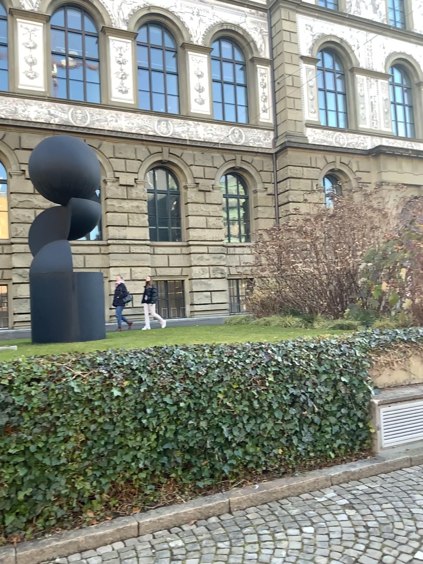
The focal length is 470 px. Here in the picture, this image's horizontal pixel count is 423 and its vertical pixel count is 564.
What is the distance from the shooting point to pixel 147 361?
12.9ft

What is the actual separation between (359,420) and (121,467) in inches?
94.1

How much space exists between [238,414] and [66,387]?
1495mm

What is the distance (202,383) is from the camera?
4035mm

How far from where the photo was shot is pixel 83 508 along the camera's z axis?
3475mm

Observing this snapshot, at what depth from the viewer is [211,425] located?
3953 millimetres

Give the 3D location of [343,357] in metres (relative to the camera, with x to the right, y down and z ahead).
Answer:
(1.33, 0.81, 4.69)

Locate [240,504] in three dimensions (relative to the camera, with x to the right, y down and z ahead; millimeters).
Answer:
(229, 1775, 3633)

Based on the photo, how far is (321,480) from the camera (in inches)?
159

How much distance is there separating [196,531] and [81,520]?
0.85 meters

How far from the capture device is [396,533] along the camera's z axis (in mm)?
3193

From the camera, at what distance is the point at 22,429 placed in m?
3.33

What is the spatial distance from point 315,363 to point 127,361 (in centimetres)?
186

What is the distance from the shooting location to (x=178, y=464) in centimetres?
380

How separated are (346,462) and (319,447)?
0.28 metres

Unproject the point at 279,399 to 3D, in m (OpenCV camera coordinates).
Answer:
(0.64, 1.13, 4.30)

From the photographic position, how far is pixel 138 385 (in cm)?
377
